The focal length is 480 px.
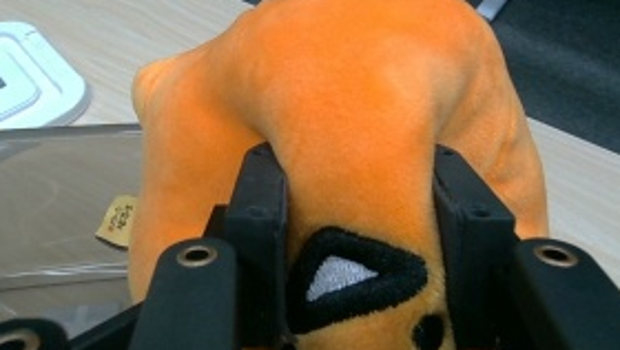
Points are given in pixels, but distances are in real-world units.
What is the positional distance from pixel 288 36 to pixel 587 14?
6.868 feet

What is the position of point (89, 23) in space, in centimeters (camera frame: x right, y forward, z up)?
(-24.3, 51.8, 16.8)

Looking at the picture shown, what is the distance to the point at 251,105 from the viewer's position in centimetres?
9.0

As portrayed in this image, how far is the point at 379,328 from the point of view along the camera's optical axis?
74 mm

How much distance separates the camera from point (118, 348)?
0.216 ft

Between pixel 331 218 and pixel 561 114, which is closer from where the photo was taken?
pixel 331 218

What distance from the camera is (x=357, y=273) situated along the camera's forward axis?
76 mm

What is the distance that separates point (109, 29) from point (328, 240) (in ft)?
1.704

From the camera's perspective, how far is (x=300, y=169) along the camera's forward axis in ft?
0.259

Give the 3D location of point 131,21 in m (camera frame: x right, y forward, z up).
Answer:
(-0.200, 0.528, 0.173)

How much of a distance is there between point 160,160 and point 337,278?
0.058 meters

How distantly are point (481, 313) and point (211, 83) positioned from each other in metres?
0.068

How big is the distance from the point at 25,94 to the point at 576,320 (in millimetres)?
493

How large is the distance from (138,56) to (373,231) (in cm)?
47.8

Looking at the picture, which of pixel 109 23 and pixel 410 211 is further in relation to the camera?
pixel 109 23

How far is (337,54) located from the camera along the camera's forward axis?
0.269ft

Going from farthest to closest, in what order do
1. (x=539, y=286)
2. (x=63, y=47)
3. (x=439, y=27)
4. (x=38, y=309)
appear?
1. (x=63, y=47)
2. (x=38, y=309)
3. (x=439, y=27)
4. (x=539, y=286)

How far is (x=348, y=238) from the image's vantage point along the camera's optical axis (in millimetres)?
76

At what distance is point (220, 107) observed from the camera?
99mm

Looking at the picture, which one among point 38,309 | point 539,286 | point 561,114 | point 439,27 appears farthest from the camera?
point 561,114

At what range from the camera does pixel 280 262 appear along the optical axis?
2.82 inches

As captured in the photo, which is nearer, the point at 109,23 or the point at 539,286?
the point at 539,286

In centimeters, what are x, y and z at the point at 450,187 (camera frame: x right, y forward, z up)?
(2.3, 7.9, -0.2)
